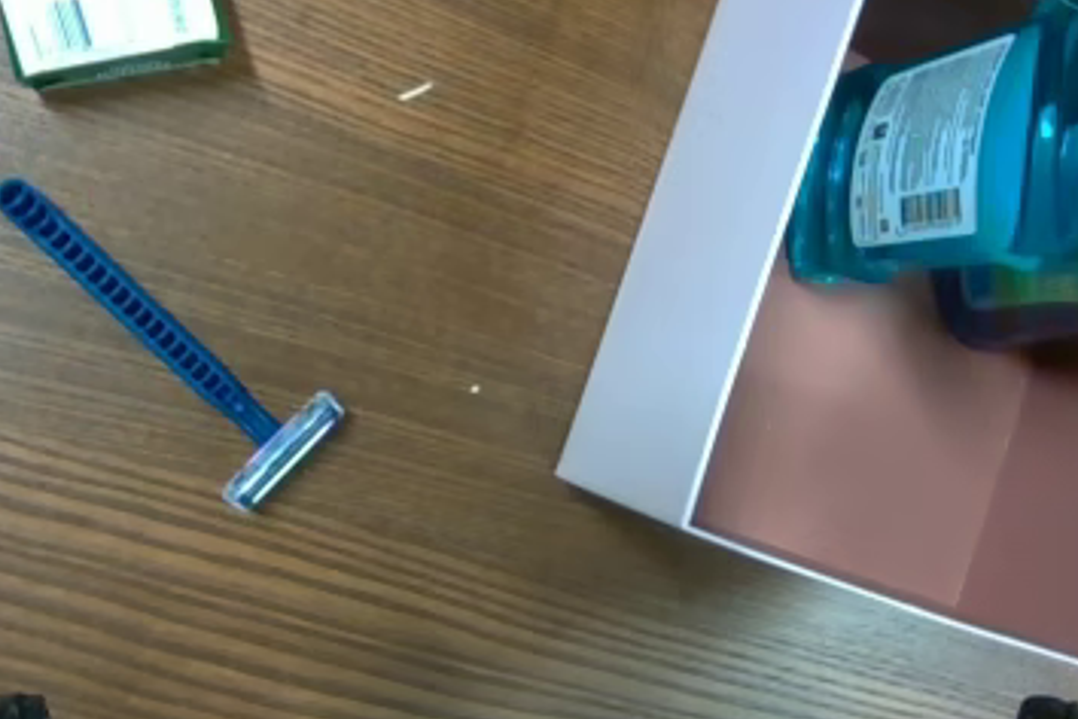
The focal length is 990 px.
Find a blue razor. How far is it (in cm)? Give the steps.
Position in the image: (284, 440)
Opposite edges: (12, 181), (296, 466)
Span in the image = sqrt((296 - 12)^2 + (466 - 181)^2) = 402 px
Physical span: about 11.4 cm
Distance from the camera = focal length * physical span / span in the image = 990 * 11.4 / 402 = 28.1 cm
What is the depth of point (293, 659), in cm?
31.6
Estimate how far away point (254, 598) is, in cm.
31.1
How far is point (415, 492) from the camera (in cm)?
32.6
